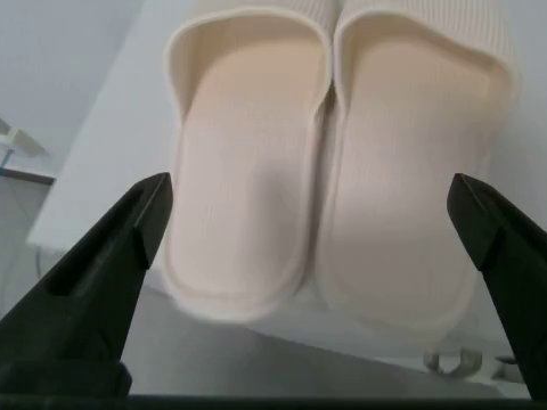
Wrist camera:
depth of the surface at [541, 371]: 0.08 m.
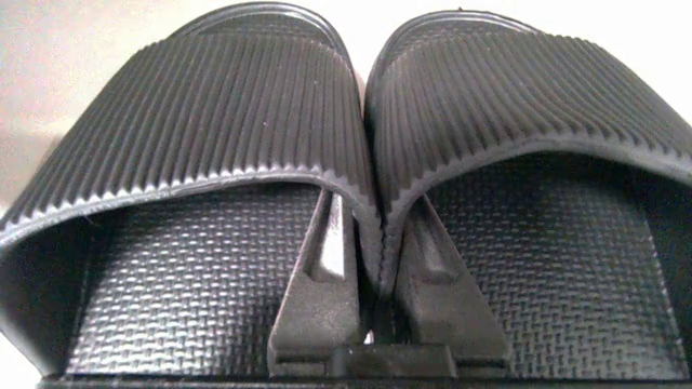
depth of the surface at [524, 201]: 0.14 m.
